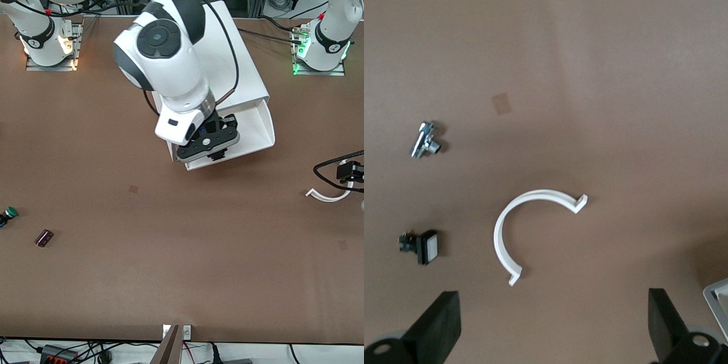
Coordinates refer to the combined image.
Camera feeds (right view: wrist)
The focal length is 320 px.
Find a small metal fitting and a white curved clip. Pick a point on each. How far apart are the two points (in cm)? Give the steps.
Small metal fitting: at (425, 139), depth ≈ 48.4 cm
White curved clip: at (507, 211), depth ≈ 50.7 cm
Offset in the image plane ≈ 16.5 cm
Depth offset = 50.7 − 48.4 = 2.3 cm
Straight-line distance = √(offset in the image plane² + depth offset²) = √(16.5² + 2.3²) = 16.7 cm
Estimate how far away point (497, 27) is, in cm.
44.9
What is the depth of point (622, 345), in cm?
58.2
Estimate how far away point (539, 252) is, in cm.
53.8
